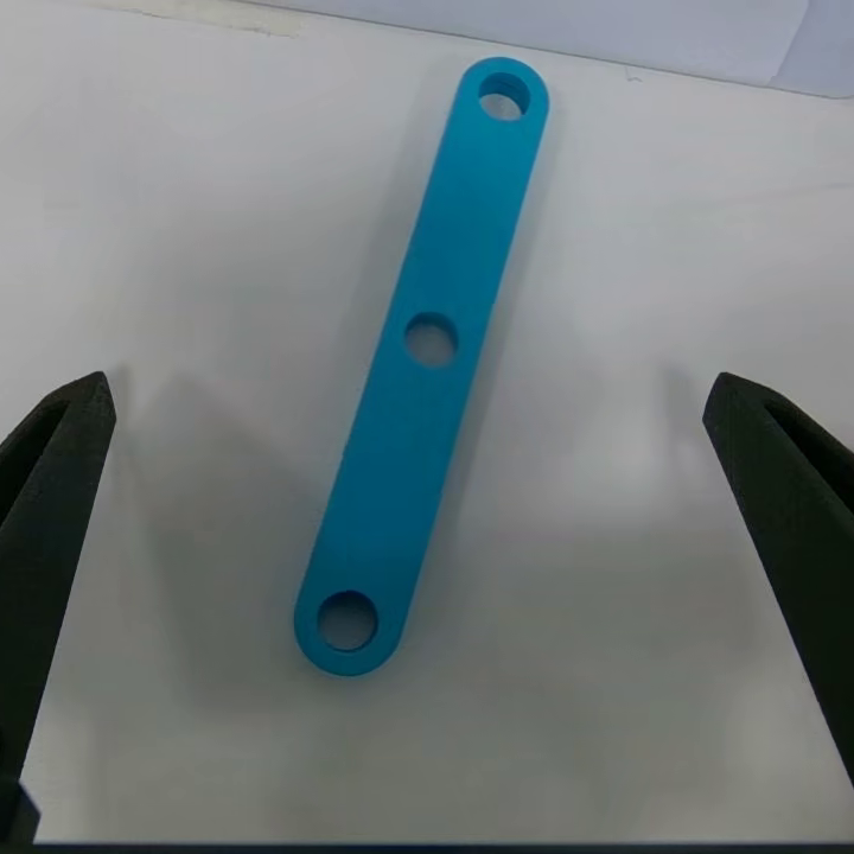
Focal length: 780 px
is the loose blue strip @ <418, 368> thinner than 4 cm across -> yes
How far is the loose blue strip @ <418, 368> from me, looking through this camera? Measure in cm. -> 13.9
